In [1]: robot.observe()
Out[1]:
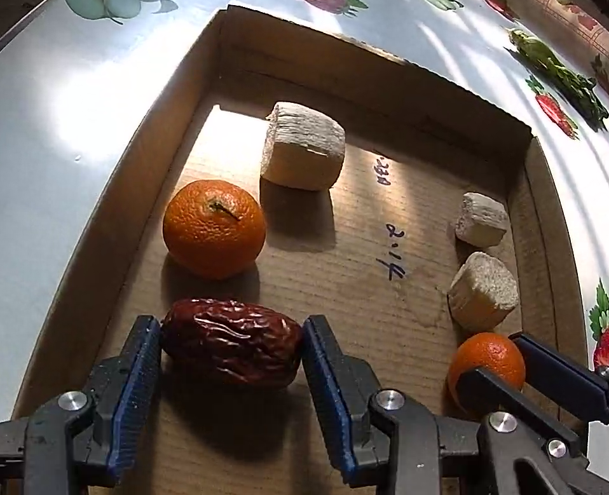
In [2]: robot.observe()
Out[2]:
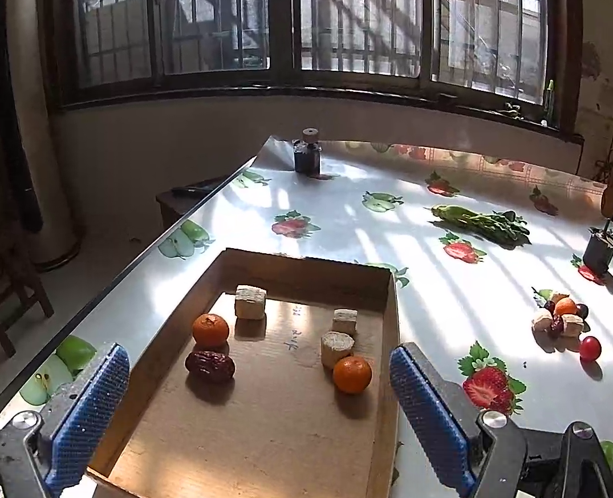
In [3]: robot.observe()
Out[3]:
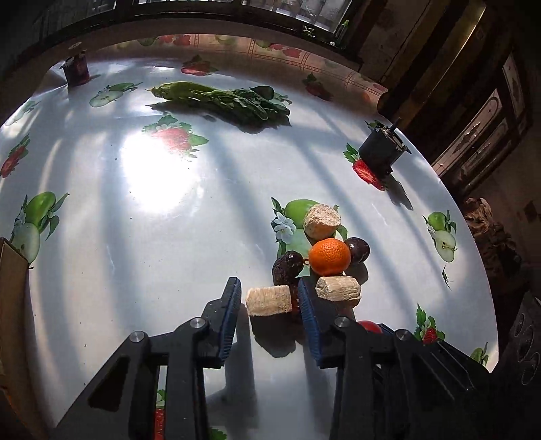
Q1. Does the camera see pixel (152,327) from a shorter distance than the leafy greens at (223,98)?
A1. yes

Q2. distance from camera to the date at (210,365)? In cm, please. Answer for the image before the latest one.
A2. roughly 27.8 cm

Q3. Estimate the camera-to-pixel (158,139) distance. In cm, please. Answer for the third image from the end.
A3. roughly 13.8 cm

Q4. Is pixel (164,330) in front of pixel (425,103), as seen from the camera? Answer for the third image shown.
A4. yes

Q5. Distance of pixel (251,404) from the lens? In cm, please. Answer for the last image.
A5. roughly 9.6 cm

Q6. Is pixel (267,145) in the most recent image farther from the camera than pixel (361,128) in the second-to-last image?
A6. no

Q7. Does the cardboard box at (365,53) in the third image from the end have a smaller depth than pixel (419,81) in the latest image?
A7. yes

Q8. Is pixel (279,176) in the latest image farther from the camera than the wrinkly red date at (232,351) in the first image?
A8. yes

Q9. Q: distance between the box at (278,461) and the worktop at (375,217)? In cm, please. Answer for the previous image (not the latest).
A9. roughly 43.9 cm

